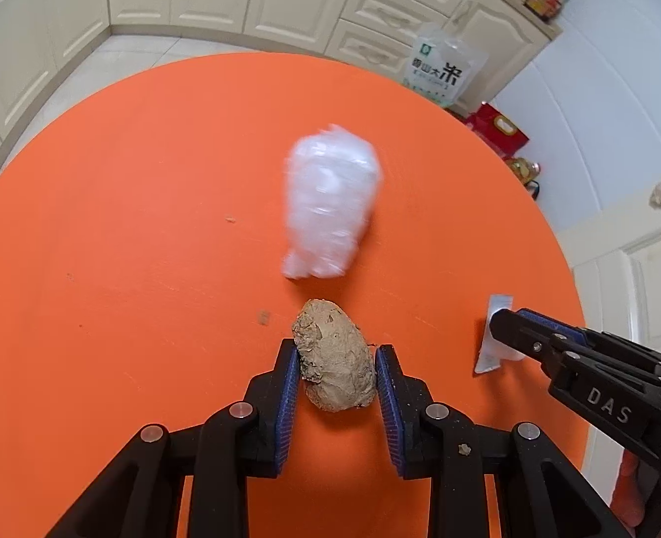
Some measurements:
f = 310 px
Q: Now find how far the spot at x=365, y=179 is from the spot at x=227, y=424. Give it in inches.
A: about 5.5in
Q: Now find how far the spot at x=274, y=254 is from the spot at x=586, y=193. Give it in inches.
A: about 37.3in
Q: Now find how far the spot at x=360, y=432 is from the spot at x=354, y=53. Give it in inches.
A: about 58.8in
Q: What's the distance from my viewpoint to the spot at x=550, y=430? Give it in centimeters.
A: about 20.4cm
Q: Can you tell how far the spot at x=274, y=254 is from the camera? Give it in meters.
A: about 0.183m
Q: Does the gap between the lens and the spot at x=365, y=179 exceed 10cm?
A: yes
